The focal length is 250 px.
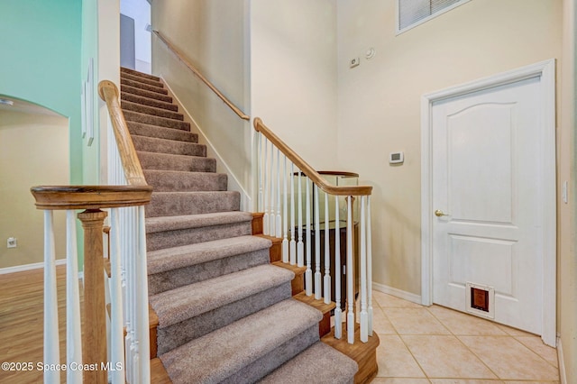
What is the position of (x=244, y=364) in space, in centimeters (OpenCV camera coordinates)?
(-21, 82, 120)

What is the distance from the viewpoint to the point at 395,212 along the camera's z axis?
8.75ft

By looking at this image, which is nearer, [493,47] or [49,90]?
[493,47]

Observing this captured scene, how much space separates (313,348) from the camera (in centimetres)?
154

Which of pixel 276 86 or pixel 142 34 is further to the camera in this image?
pixel 142 34

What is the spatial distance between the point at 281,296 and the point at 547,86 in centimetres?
245

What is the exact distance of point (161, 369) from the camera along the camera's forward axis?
1.13 meters

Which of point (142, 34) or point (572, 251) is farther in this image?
point (142, 34)

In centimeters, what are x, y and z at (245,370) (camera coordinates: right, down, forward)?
(-21, 88, 124)

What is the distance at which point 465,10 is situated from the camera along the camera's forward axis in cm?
219

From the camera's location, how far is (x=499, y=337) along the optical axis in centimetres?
195

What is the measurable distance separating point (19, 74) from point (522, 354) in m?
6.15

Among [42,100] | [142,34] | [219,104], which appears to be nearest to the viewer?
[219,104]

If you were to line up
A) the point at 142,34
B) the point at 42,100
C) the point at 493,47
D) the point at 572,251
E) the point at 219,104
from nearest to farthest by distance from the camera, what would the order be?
the point at 572,251 < the point at 493,47 < the point at 219,104 < the point at 42,100 < the point at 142,34

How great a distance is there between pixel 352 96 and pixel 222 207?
78.8 inches

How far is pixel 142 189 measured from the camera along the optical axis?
0.81 meters

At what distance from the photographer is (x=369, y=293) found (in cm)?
165

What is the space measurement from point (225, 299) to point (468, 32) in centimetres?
287

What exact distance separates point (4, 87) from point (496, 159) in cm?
569

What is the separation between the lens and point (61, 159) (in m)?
4.38

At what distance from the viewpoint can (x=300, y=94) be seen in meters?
2.77

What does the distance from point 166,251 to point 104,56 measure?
1.55m

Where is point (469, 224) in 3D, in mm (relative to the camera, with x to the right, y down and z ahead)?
(1623, 295, 2264)
